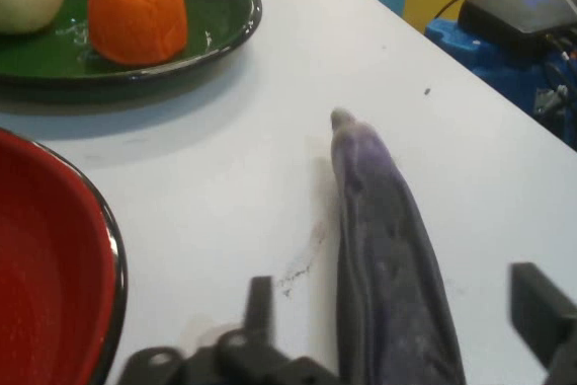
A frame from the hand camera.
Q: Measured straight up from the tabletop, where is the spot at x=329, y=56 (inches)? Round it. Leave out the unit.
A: 0
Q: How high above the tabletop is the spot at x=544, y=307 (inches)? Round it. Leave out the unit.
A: 3
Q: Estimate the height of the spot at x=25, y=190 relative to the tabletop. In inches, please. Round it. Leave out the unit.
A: 1
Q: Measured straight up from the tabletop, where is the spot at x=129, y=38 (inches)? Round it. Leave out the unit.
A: 1
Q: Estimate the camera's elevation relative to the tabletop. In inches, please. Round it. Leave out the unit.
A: 8
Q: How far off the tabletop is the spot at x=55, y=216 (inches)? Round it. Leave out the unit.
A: 1
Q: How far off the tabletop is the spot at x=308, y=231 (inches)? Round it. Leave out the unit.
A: 0
